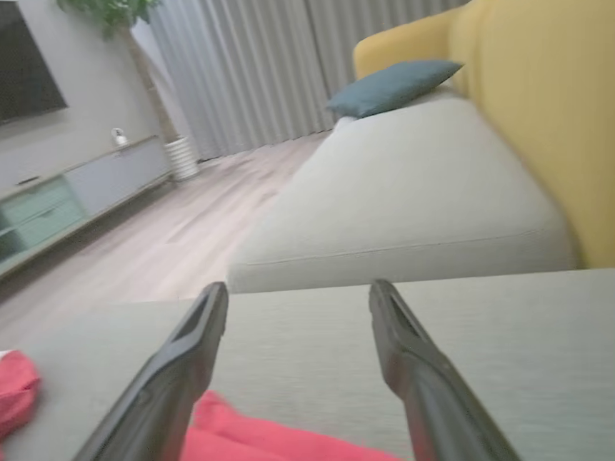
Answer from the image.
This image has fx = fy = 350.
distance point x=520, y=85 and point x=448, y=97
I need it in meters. It's about 0.72 m.
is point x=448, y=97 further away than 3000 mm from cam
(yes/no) no
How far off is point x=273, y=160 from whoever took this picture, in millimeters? It's about 3066 mm away.
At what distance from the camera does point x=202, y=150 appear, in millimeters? Estimated at 4210 mm.
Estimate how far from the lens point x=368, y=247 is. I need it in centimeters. Approximately 55 cm.
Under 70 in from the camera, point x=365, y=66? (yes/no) no
